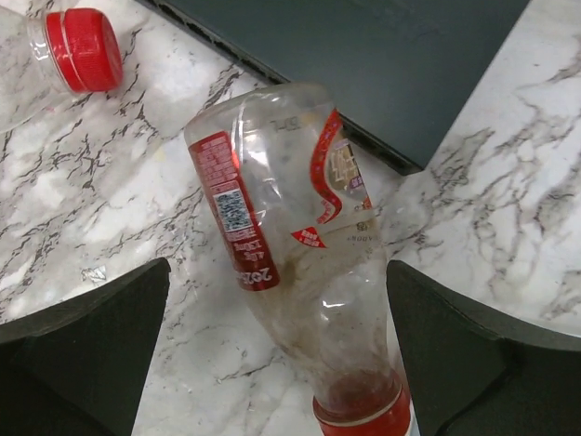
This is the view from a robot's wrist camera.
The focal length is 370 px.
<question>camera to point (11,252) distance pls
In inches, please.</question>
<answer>Approximately 6.8 in</answer>
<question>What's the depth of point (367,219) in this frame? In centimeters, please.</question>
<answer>Approximately 14.4 cm</answer>
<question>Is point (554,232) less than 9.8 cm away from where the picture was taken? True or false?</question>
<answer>False</answer>
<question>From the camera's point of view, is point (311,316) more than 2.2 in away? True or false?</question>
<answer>True</answer>
